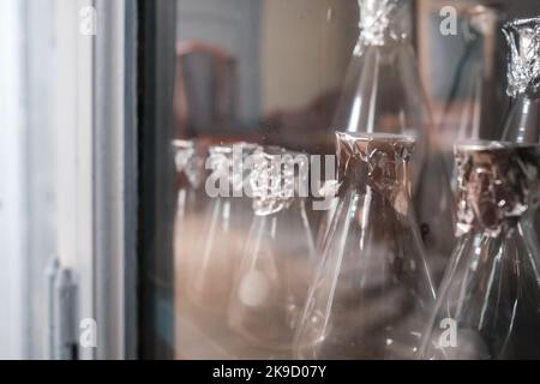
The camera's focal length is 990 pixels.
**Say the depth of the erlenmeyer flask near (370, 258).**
about 64.6 cm

